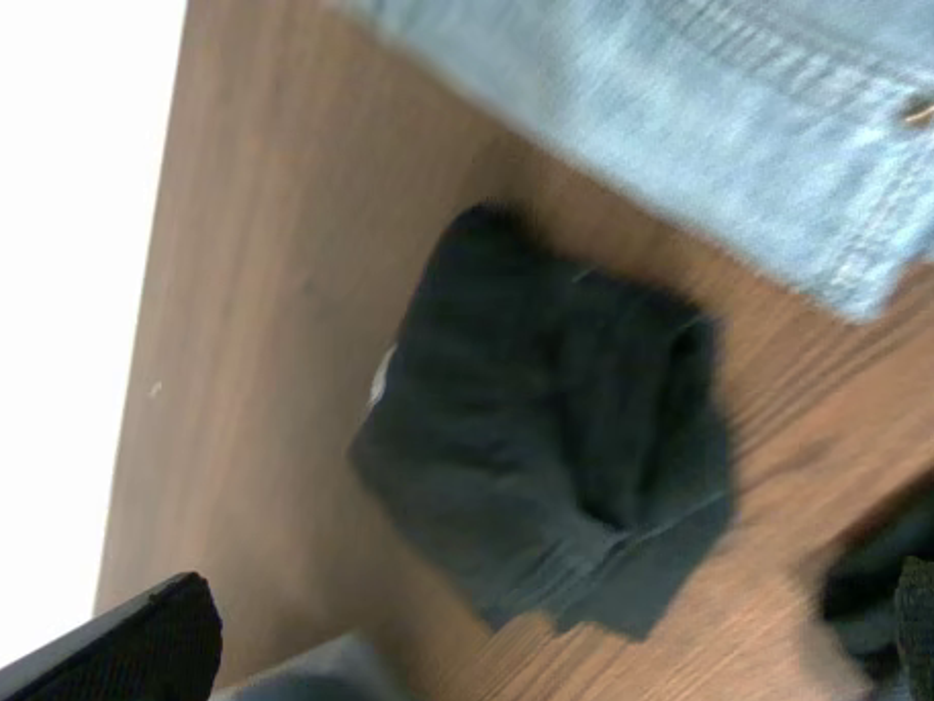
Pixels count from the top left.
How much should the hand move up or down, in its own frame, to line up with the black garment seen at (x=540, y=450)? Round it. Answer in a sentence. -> It's 2 in down in the gripper's frame.
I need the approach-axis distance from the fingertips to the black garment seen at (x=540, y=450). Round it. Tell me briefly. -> About 5 in along the axis.
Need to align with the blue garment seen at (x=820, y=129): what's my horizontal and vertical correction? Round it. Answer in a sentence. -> Adjust 3 in right and 2 in up.
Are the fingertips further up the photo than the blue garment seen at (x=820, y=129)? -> No.
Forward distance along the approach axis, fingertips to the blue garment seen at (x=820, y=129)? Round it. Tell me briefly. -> About 4 in.
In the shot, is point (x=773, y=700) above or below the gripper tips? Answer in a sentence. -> Point (x=773, y=700) appears below the gripper tips in the shot.
